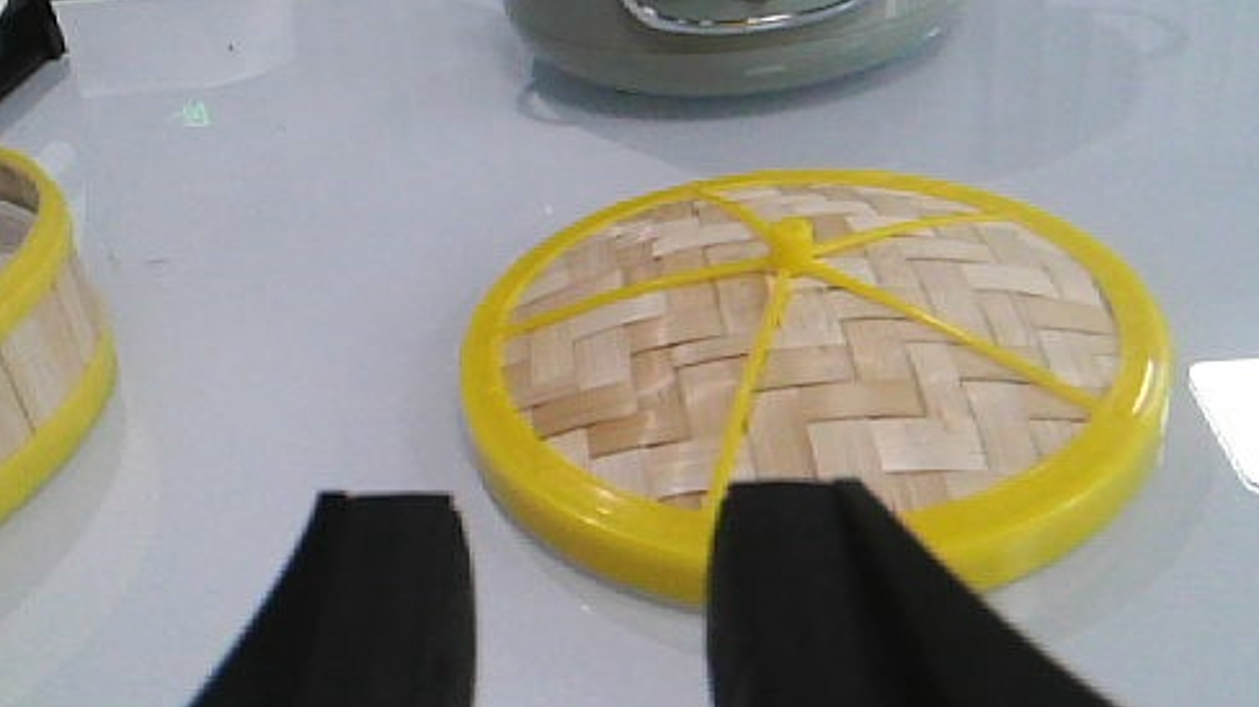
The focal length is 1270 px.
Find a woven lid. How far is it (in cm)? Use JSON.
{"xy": [922, 339], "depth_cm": 37.2}
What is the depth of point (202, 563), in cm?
37.4
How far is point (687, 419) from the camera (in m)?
0.359
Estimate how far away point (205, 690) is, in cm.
8.4
